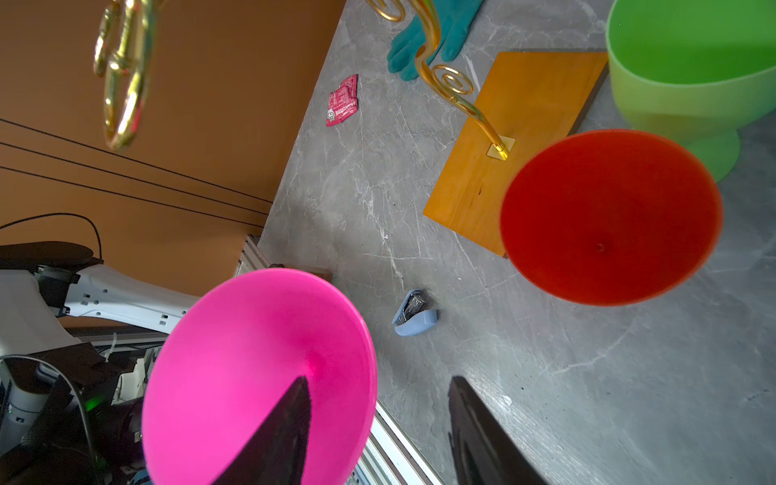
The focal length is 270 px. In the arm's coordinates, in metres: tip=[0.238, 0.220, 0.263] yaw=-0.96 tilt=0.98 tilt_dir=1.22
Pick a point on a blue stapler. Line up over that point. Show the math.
Blue stapler: at (413, 320)
Where the gripper would land: (536, 341)
Gap right in the image: about -0.130 m
Gap up in the image: about 0.020 m
Image right, in the arm's axes = (cos(yaw), sin(yaw)) = (cos(-0.96), sin(-0.96)) = (0.574, -0.819)
Image up, in the arm's axes = (-sin(yaw), cos(yaw)) = (0.819, 0.574)
Move = gap right * image right + gap up * image up = -0.130 * (0.574, -0.819) + 0.020 * (0.819, 0.574) = (-0.058, 0.118) m
New position = tip + move = (0.238, 0.220) + (-0.058, 0.118) = (0.180, 0.338) m
Distance to move = sqrt((-0.058)^2 + 0.118^2) = 0.131 m
Lined up to begin with (within 0.02 m)? 0.131 >= 0.02, so no
